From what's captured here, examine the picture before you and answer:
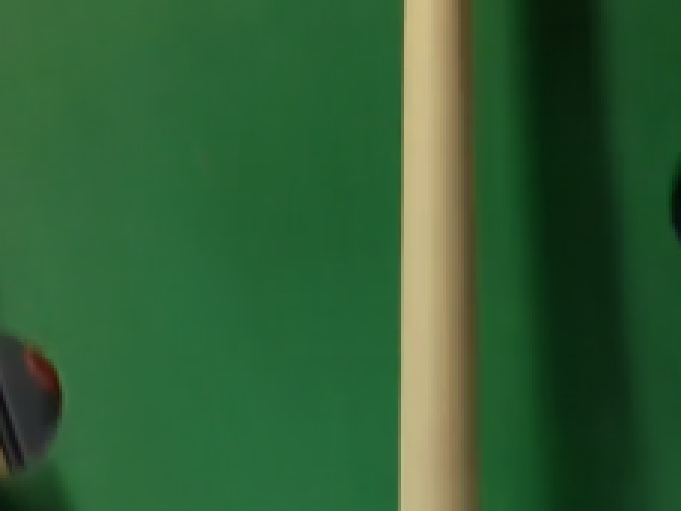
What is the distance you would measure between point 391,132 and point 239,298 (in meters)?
0.049

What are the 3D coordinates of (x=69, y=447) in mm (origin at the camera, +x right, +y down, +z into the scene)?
(-59, 42, 300)

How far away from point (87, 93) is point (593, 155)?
0.107m

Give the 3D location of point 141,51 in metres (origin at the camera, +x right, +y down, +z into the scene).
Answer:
(-0.041, -0.043, 0.288)

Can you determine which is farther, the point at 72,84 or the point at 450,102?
the point at 72,84

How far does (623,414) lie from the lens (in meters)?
0.284

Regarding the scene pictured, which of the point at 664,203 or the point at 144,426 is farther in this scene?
the point at 144,426

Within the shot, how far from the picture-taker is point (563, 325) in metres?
0.284

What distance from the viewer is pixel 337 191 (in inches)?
11.30

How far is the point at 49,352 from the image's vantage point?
0.298 m

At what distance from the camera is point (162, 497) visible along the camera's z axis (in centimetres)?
29.9

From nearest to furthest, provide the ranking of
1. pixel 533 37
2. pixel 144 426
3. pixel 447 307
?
1. pixel 447 307
2. pixel 533 37
3. pixel 144 426

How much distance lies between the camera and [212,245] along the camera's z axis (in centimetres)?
29.2

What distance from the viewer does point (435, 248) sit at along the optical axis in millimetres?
184

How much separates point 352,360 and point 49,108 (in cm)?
8.3

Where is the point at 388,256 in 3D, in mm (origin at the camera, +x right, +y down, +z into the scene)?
(10, 0, 287)

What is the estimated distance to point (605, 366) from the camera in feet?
0.929

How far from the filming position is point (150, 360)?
0.296 m

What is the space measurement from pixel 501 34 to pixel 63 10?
9.1cm

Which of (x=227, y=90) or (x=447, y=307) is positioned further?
(x=227, y=90)

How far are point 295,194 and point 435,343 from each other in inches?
4.39

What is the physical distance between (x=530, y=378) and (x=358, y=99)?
7.0cm

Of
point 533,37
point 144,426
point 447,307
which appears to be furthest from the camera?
point 144,426
